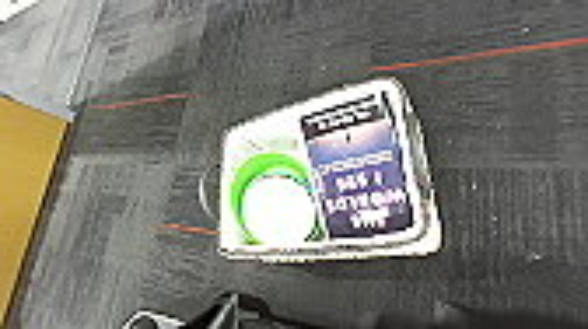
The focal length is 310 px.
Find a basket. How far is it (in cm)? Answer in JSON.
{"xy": [421, 183], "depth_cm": 46.7}
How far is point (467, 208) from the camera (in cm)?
57.1
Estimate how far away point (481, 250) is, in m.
0.543
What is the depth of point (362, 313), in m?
0.611
